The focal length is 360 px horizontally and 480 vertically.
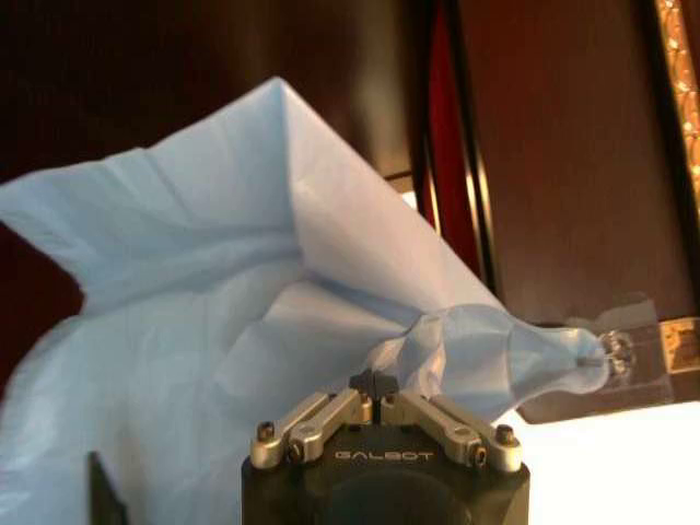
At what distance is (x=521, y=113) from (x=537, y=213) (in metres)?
0.058

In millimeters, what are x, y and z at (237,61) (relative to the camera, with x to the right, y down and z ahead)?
(-189, -245, 569)

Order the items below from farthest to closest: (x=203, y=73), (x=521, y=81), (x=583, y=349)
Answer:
(x=203, y=73) → (x=521, y=81) → (x=583, y=349)

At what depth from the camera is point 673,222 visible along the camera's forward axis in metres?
0.250

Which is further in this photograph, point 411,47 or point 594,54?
point 411,47

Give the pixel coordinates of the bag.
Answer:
(438, 348)

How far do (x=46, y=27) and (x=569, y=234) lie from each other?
0.613 m

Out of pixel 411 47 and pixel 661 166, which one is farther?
pixel 411 47

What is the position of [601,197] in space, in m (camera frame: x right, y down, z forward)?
(0.178, -0.037, 0.258)

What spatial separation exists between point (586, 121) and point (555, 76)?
0.035 meters

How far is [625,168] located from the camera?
25.6cm

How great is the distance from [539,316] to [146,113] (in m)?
0.679

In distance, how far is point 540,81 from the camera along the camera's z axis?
26.7 centimetres

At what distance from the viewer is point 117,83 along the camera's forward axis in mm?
558

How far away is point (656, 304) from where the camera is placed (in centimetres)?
24.9

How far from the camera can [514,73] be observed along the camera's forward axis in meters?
0.270

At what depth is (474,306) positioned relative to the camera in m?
0.235

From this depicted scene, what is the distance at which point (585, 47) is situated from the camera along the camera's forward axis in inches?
10.41
